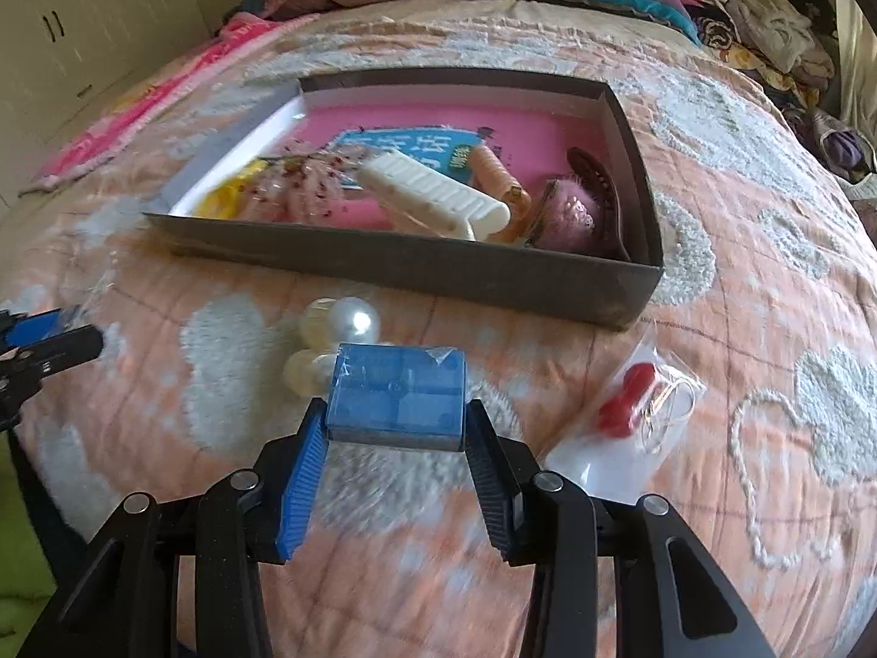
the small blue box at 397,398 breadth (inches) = 1.6
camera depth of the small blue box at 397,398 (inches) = 4.1
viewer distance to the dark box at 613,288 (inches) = 5.2
